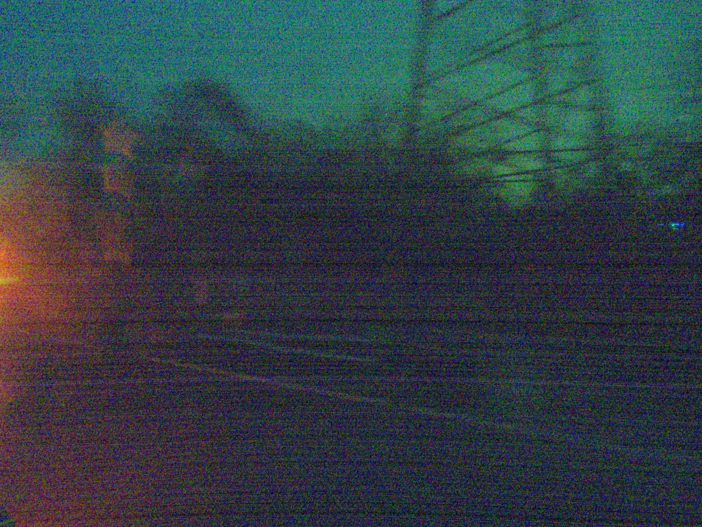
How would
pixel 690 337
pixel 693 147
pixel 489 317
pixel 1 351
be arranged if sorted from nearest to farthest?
pixel 1 351, pixel 690 337, pixel 489 317, pixel 693 147

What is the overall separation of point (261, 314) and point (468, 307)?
5746 millimetres

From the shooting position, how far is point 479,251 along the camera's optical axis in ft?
87.5

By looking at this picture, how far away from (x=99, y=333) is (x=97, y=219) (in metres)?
6.85

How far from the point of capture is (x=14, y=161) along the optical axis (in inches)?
1897

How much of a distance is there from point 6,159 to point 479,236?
51447 mm

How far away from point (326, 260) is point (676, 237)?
38.2 ft

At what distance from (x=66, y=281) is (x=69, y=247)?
2386 millimetres

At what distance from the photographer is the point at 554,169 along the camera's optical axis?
65.8 ft

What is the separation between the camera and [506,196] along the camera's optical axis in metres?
29.7

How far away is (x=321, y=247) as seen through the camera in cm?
1923

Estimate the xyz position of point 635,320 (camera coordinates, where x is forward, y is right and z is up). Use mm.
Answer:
(10660, 6468, -1260)

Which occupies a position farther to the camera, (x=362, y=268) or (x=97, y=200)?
(x=97, y=200)

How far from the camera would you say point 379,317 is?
38.1 ft

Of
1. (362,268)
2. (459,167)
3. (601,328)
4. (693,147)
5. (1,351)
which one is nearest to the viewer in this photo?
(1,351)

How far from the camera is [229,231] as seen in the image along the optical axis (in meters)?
21.9

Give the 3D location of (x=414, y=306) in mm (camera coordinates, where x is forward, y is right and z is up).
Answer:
(13402, 1856, -1228)

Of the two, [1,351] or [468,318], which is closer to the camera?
[1,351]

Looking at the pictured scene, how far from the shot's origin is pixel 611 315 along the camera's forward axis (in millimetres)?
10941

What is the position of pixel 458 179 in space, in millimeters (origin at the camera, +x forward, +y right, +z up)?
(22772, 5342, 4085)

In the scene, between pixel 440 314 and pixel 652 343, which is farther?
pixel 440 314

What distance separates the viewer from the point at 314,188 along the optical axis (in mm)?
19799

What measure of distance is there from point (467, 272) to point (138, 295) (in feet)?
62.1
